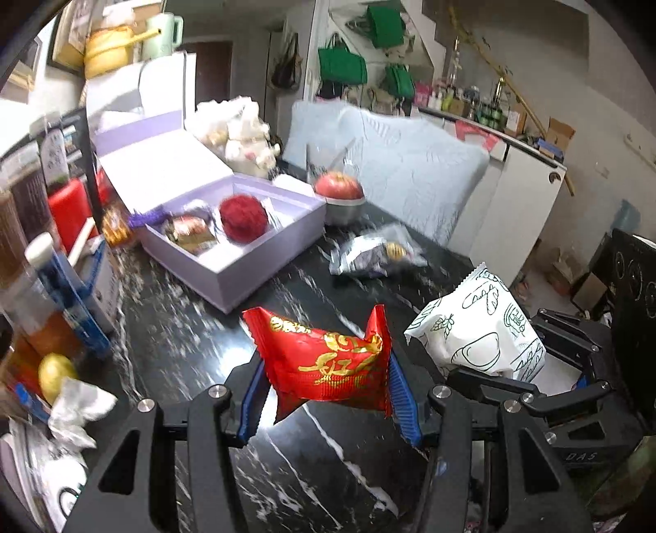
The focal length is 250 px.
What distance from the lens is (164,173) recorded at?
36.6cm

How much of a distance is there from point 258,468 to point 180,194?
0.41 m

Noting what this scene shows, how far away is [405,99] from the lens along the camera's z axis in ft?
6.90

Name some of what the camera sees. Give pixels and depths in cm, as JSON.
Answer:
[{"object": "black marble table", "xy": [172, 327], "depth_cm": 24.0}, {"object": "lavender box", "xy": [262, 246], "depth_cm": 28.2}]

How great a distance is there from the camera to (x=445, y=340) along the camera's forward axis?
4.77 inches

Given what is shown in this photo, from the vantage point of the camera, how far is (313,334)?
0.315 feet

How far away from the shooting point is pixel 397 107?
6.999 feet

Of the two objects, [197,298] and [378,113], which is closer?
[197,298]

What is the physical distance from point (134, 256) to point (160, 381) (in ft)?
0.79

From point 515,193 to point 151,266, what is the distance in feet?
5.67

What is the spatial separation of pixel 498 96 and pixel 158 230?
84.39 inches

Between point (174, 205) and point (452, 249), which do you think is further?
point (452, 249)

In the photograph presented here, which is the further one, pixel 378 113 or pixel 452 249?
pixel 378 113

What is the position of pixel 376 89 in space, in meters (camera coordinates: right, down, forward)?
(0.493, -1.891, 1.976)

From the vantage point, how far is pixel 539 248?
6.074 ft

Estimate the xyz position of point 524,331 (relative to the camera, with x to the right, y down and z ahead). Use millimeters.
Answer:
(113, 31, 109)

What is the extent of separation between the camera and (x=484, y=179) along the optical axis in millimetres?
1284

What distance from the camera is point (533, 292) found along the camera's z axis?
1.53m
